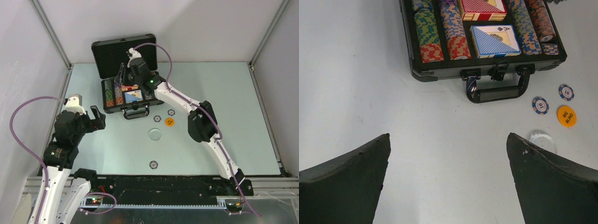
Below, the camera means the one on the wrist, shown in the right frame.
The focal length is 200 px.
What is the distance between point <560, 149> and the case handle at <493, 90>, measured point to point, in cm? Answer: 19.4
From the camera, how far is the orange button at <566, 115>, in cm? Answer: 45.0
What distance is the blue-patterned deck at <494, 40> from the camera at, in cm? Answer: 38.4
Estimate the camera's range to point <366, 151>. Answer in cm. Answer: 10.7
